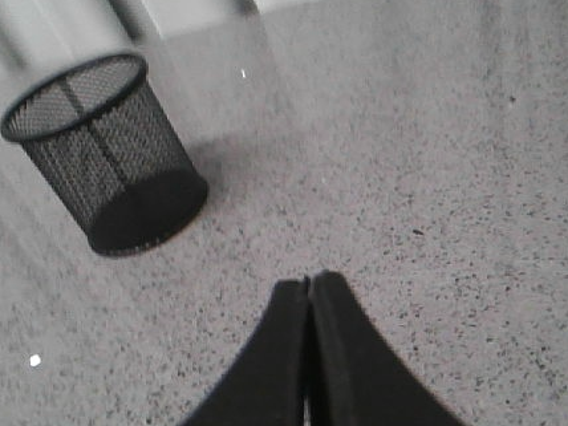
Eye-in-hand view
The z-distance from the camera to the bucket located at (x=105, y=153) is 14.0 in.
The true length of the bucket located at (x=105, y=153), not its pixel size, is 4.9 in.
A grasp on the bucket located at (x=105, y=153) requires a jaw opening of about 2.9 in.
